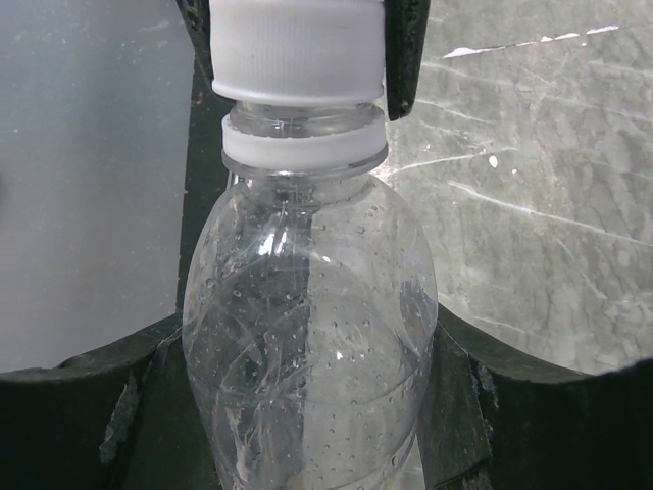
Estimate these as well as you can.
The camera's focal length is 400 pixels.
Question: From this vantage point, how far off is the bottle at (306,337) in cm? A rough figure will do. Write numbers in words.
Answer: seven centimetres

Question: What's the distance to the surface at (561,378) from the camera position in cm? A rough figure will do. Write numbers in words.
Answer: six centimetres

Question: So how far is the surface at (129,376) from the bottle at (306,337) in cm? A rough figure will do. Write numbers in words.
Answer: three centimetres

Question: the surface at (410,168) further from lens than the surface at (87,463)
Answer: yep

